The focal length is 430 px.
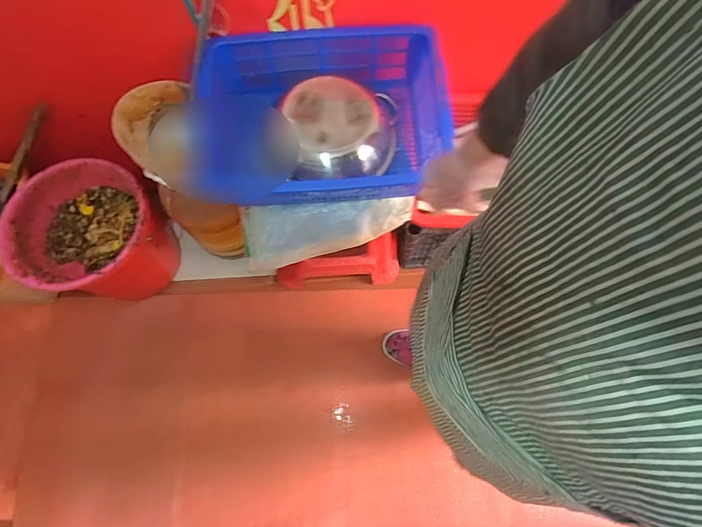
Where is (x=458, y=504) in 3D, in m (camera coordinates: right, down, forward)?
(0.305, 0.685, 1.219)

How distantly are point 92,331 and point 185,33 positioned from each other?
1002 millimetres

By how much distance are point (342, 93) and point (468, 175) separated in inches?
16.46

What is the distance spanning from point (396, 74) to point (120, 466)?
1.364 meters

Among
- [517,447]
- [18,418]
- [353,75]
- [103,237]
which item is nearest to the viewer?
[517,447]

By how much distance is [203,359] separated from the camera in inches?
53.77

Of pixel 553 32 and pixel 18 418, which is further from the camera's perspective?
pixel 18 418

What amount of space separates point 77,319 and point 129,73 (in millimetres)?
832

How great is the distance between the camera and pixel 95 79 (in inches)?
41.76

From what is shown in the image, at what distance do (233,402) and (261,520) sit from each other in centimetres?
33.9

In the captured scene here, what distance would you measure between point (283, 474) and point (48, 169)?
108.4 centimetres

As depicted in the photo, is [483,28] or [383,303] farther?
[383,303]

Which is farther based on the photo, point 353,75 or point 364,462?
point 364,462

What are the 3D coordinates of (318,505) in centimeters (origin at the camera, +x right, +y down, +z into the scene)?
(-9.3, 68.8, 121.6)

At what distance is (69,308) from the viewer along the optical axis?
1424mm

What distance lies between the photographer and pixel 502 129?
0.527 meters

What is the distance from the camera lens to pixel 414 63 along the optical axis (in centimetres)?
95.3

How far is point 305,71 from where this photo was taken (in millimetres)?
978

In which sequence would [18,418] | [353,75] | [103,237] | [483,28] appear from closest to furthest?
[483,28] → [353,75] → [103,237] → [18,418]

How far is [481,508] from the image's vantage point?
1211 mm

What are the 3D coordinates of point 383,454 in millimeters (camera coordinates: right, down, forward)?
(96, 567, 1269)

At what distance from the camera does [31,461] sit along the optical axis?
4.378ft

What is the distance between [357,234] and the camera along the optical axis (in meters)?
0.973
